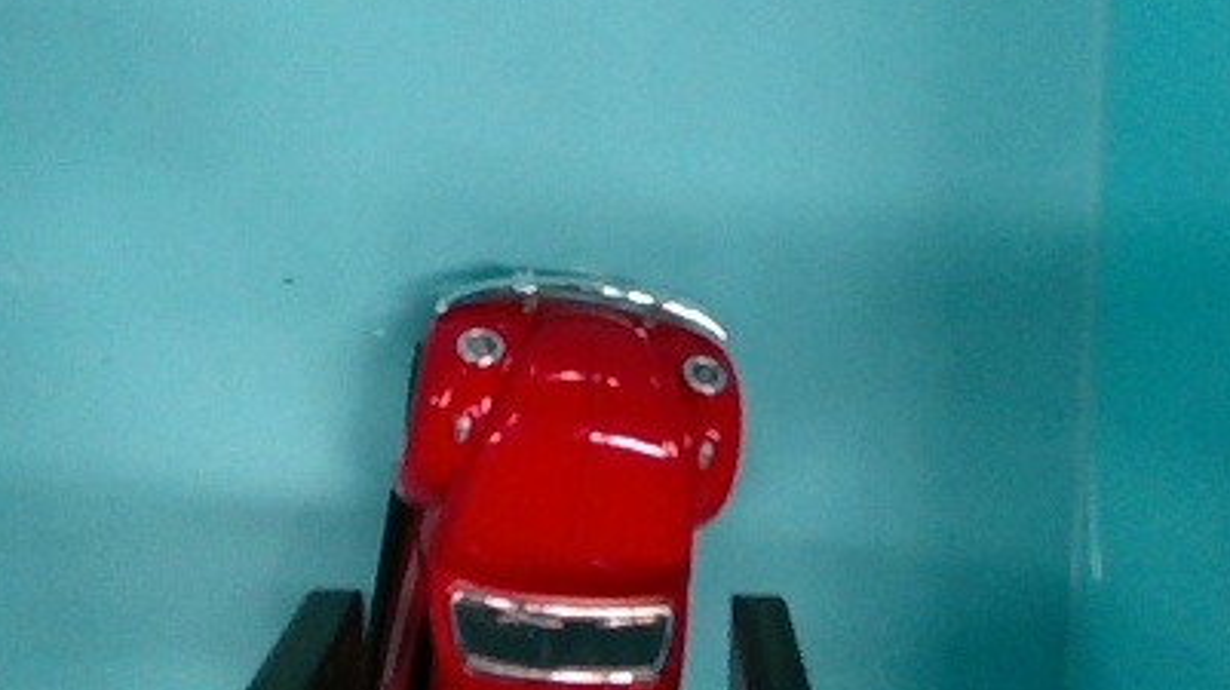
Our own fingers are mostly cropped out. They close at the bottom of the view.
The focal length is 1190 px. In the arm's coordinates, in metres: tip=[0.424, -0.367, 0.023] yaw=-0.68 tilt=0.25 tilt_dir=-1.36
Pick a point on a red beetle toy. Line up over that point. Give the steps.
Red beetle toy: pixel (572, 440)
Going straight down, the gripper lands at: (551, 660)
Gap right in the image ≈ 0.002 m
Gap up in the image ≈ 0.035 m
Image right, in the arm's axes = (cos(yaw), sin(yaw)) = (cos(-0.68), sin(-0.68)) = (0.778, -0.629)
Image up, in the arm's axes = (-sin(yaw), cos(yaw)) = (0.629, 0.778)
Move = gap right * image right + gap up * image up = 0.002 * (0.778, -0.629) + 0.035 * (0.629, 0.778) = (0.024, 0.026) m
Target = tip + move = (0.424, -0.367) + (0.024, 0.026) = (0.448, -0.341) m
Length of the move = sqrt(0.024^2 + 0.026^2) = 0.035 m
Lined up to begin with (within 0.02 m)? 0.035 >= 0.02, so no
